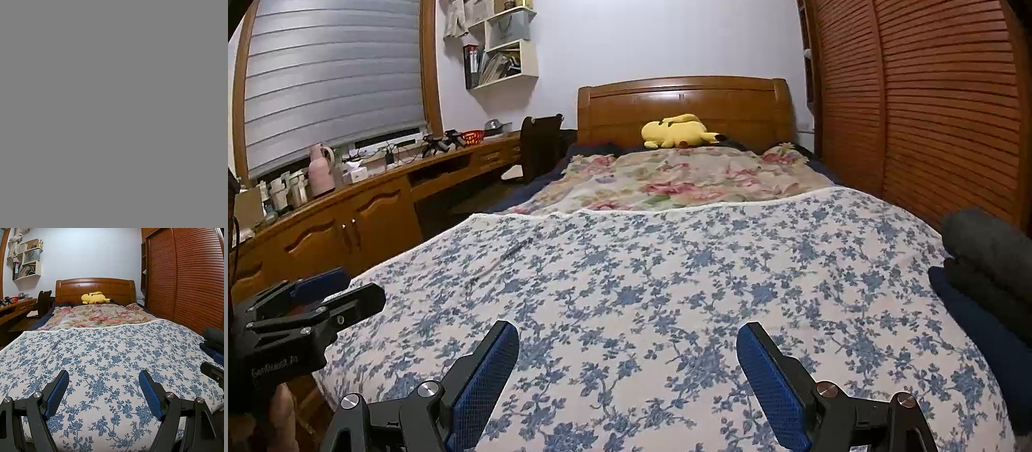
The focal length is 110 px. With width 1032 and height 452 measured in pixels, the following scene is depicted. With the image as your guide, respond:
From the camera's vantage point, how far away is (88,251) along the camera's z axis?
158.0 centimetres

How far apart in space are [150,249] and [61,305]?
67.88 inches

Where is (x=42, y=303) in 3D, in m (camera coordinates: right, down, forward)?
(-0.842, -0.454, 1.160)

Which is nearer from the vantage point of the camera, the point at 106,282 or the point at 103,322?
the point at 103,322

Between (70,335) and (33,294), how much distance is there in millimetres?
1711

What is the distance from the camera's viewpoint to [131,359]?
19.39 inches

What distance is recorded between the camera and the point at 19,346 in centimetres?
51.1

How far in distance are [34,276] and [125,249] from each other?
176.3cm

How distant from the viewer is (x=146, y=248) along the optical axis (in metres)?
1.481

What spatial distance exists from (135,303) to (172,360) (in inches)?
57.61

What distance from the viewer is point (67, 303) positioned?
1.590 metres

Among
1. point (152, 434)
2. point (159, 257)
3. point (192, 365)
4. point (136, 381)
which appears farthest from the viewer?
point (159, 257)

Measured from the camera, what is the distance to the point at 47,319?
1017mm

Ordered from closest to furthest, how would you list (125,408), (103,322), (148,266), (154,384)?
1. (154,384)
2. (125,408)
3. (103,322)
4. (148,266)

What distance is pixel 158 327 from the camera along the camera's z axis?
0.849 metres

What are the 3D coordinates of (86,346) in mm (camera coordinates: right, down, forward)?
(-127, 34, 570)

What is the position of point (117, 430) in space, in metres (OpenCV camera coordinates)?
(0.017, 0.200, 0.195)

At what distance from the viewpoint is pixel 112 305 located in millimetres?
1623

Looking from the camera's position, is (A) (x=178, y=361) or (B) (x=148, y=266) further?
(B) (x=148, y=266)

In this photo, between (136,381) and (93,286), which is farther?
(93,286)

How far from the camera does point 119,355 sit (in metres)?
0.514

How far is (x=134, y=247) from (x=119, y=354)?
2.276 meters

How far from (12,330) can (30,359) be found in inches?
37.78
